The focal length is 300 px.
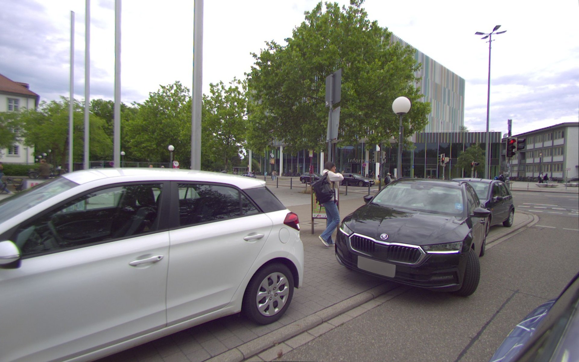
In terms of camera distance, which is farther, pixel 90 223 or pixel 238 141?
pixel 238 141

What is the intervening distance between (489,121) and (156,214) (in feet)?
106

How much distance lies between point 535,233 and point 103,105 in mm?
64471

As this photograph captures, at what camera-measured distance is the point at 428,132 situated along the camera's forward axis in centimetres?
6541

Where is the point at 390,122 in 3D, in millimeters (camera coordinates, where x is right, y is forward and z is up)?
(5391, 15380, 2732)

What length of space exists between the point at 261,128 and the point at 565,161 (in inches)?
2731

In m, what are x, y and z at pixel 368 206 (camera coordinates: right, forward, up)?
(1.32, 4.78, -0.44)

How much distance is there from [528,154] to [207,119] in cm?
7906

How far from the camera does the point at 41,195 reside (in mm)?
2046

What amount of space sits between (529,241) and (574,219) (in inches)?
230

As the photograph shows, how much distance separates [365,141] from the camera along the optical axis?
1525 cm

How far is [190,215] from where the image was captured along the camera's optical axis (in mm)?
3917

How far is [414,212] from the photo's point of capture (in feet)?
13.9

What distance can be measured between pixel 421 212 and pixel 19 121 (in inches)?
989

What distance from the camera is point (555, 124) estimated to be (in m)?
61.0

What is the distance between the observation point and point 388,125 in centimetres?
1759

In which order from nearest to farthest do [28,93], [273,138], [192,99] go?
[192,99] → [273,138] → [28,93]

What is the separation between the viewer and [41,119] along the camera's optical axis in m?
20.5

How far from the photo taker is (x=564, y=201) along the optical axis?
1758 centimetres

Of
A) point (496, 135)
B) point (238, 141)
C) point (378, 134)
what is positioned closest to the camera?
point (378, 134)

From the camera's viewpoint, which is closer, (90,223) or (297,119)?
(90,223)

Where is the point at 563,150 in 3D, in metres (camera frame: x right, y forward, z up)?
(54.96, 59.17, 5.16)

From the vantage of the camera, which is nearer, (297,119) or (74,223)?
(74,223)
